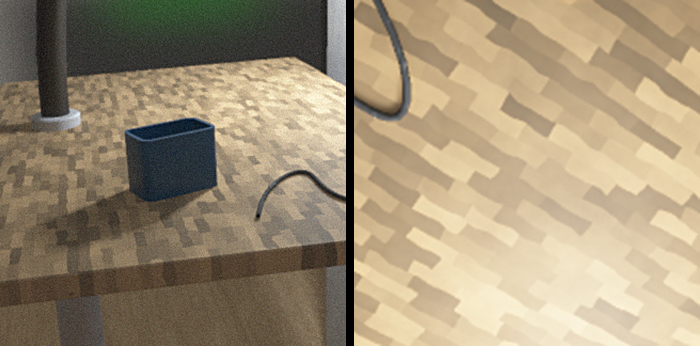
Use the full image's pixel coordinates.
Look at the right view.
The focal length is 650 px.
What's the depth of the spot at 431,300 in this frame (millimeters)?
522 mm

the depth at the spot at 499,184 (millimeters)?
490 mm

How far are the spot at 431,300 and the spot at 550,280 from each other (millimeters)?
98 mm

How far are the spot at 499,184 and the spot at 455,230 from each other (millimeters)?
51 mm

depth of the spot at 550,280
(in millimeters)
522 mm

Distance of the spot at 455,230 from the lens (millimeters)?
501 mm

